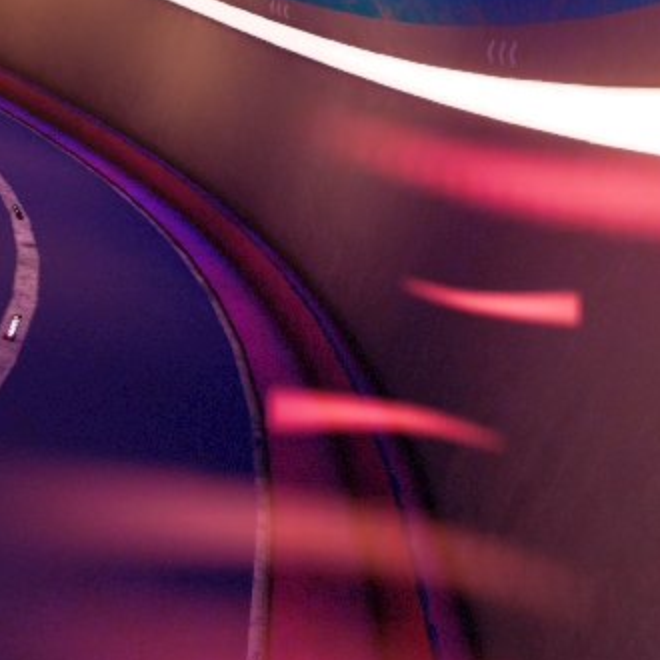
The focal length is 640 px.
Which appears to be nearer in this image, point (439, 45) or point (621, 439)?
point (621, 439)

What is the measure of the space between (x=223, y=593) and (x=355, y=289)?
973 centimetres

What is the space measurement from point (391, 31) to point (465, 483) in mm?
13246

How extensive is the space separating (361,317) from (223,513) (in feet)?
23.1

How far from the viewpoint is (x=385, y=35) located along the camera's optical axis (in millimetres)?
18054

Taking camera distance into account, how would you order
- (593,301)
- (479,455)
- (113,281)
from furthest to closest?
(113,281) > (479,455) > (593,301)

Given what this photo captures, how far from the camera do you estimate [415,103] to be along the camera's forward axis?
16.6 meters

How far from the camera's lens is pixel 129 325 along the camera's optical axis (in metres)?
16.7

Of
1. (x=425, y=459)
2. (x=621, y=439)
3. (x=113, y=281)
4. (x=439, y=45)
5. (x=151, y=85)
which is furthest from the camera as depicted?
(x=151, y=85)

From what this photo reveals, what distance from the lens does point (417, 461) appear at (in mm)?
11643

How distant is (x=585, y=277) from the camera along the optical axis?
804cm

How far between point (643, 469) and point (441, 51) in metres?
12.3

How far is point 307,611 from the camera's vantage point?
929 centimetres

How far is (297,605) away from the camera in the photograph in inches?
368

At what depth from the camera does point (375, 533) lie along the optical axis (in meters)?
11.0

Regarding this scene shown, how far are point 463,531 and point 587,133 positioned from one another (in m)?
6.66

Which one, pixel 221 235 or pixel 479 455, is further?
pixel 221 235

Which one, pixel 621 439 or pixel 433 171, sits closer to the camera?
pixel 621 439

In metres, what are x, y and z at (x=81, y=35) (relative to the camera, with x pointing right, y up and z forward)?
(-11.62, 14.29, 34.50)

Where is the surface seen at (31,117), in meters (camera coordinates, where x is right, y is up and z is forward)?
(-14.13, 10.35, 35.05)

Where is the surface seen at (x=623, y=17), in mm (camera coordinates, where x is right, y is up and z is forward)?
(3896, 4143, 8043)

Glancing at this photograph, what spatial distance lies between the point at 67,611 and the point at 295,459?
214 inches

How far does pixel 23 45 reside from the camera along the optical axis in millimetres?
36601
